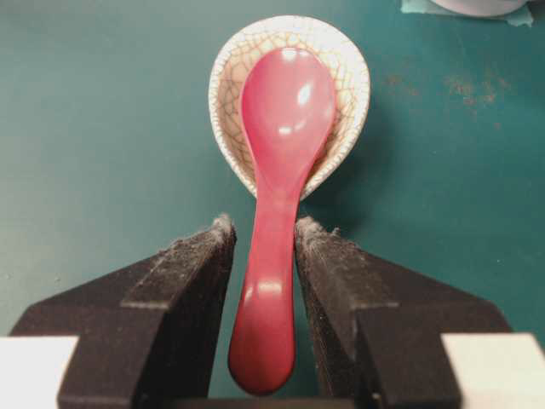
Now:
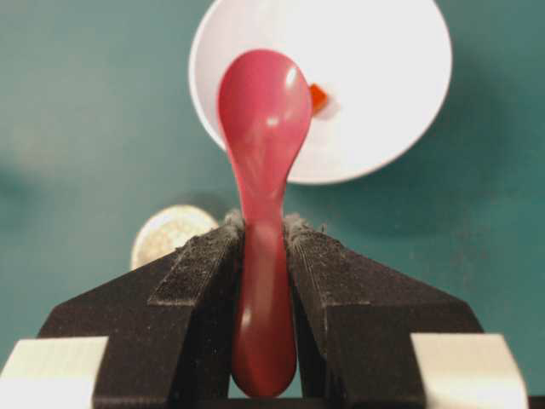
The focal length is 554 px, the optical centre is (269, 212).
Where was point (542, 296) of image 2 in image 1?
out of view
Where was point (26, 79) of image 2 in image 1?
out of view
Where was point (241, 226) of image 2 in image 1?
moved
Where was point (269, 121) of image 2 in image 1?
moved
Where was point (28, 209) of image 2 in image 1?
[50, 27]
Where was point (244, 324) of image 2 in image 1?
moved
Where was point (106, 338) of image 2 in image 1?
on the gripper
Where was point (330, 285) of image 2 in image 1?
on the gripper
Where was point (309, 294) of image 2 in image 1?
on the gripper
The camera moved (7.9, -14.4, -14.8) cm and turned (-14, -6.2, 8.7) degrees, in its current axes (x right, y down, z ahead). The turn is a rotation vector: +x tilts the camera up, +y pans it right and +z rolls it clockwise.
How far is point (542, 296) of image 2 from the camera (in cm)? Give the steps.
In image 1: out of view, so can't triangulate
Depth by eye ≈ 34.0 cm
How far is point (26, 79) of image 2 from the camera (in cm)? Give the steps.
In image 1: out of view, so can't triangulate
Depth by eye ≈ 44.7 cm
